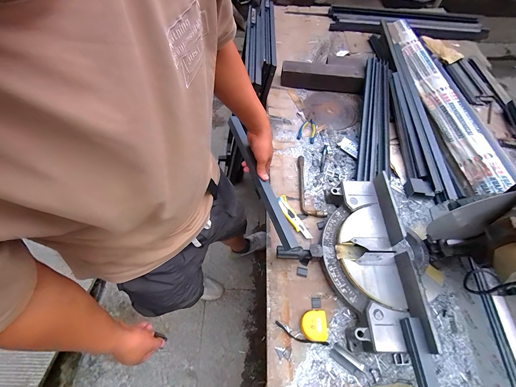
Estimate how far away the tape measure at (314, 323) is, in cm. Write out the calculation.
Edge pixels: (314, 309), (314, 341)
True size across the line of sight ≈ 8.6 cm
Size in the image = 341 − 309 = 32 px
Focal length ≈ 230 px
Distance = focal length × true size / size in the image = 230 × 8.6 / 32 = 61.8 cm
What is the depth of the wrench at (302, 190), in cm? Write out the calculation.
Edge pixels: (298, 157), (323, 217)
True size across the line of sight ≈ 24.3 cm
Size in the image = √((323 − 298)² + (217 − 157)²) = 65 px
Distance = focal length × true size / size in the image = 230 × 24.3 / 65 = 86.0 cm
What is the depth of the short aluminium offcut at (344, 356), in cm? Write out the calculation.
Edge pixels: (333, 345), (362, 371)
True size across the line of sight ≈ 10.1 cm
Size in the image = √((362 − 333)² + (371 − 345)²) = 39 px
Distance = focal length × true size / size in the image = 230 × 10.1 / 39 = 59.6 cm
